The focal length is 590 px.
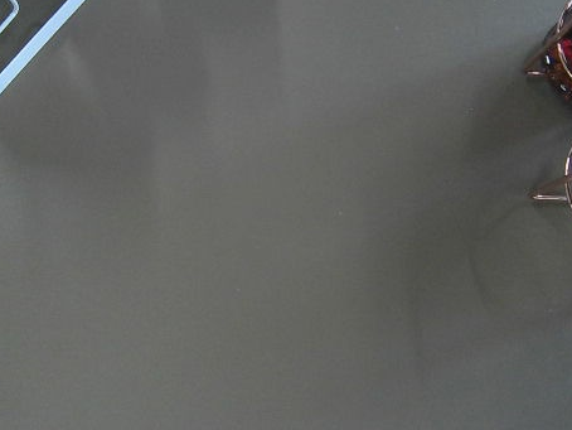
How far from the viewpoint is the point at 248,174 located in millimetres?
407

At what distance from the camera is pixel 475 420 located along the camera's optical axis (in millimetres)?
381

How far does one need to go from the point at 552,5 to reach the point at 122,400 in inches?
15.96

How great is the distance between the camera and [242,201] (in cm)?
40.4

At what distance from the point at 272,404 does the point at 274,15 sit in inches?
10.69

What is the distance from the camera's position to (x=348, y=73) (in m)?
0.42

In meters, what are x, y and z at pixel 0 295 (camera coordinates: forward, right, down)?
(0.397, -0.196, 0.055)

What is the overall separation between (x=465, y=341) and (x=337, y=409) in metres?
0.10

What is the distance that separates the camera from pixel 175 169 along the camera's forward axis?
1.340ft

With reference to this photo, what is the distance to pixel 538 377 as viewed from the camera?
384 mm

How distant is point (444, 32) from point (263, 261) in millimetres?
208

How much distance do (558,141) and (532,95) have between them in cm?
3.7

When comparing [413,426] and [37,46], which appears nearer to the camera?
[413,426]

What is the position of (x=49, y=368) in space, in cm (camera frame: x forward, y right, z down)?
(38.9, -15.8, 10.3)

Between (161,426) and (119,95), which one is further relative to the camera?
(119,95)

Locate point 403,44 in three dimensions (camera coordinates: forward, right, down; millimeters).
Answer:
(420, 84, -122)

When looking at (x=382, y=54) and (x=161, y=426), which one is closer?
(x=161, y=426)

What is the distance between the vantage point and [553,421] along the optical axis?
14.98 inches

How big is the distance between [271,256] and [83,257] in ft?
0.42

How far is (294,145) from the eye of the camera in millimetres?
410

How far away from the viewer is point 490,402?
0.38 meters
